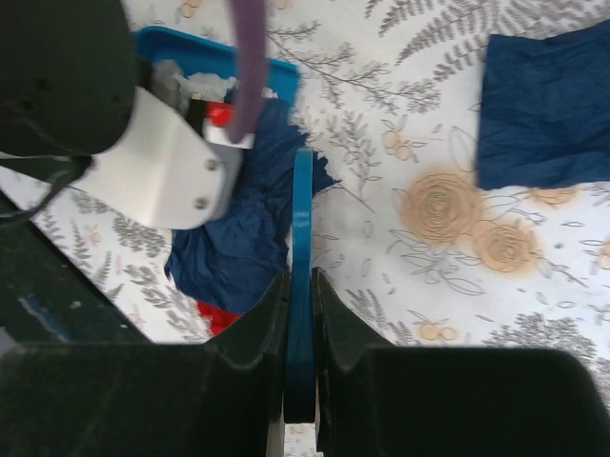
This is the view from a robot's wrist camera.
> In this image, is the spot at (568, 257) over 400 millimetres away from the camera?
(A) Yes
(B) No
(B)
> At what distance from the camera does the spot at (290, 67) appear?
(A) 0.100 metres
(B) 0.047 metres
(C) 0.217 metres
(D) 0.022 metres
(C)
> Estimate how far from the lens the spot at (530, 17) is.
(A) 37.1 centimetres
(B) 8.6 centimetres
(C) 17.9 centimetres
(C)
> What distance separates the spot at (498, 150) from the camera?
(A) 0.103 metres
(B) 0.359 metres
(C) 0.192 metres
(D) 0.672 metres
(C)
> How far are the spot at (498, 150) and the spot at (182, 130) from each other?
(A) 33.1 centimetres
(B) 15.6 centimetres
(B)
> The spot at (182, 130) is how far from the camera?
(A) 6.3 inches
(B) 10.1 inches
(A)
